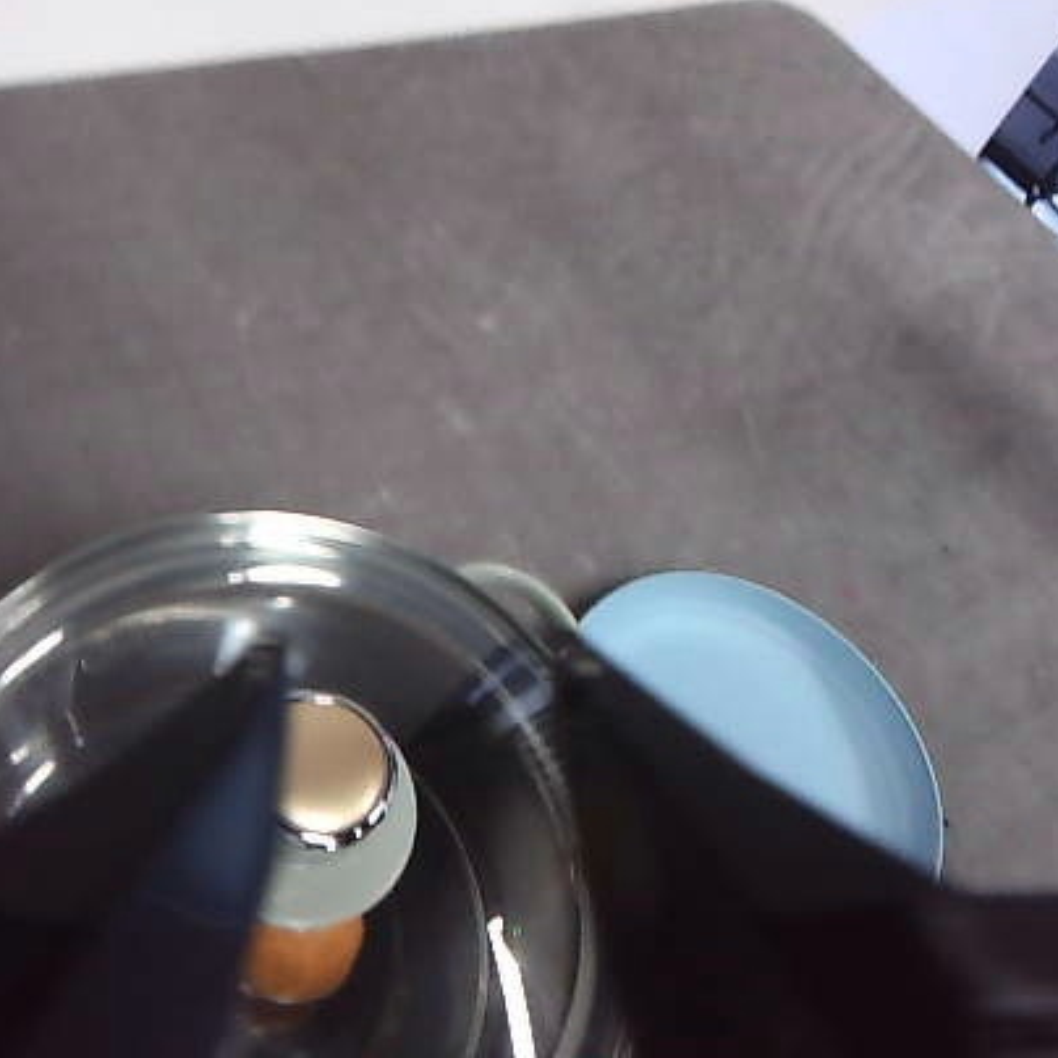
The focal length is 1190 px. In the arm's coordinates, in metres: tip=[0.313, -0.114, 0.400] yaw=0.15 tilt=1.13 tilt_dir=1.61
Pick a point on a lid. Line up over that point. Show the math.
Lid: at (475, 965)
Where the gripper would land: below the image
Error right in the image ≈ 0.091 m
Error up in the image ≈ 0.081 m
Image right, in the arm's axes = (cos(yaw), sin(yaw)) = (cos(0.15), sin(0.15)) = (0.989, 0.149)
Image up, in the arm's axes = (-sin(yaw), cos(yaw)) = (-0.149, 0.989)
Move = error right × image right + error up × image up = 0.091 × (0.989, 0.149) + 0.081 × (-0.149, 0.989) = (0.078, 0.094) m
New position = tip + move = (0.313, -0.114) + (0.078, 0.094) = (0.391, -0.020) m
Distance to move = √(0.078² + 0.094²) = 0.122 m
Already lined up (within 0.02 m)? 0.122 ≥ 0.02, so no
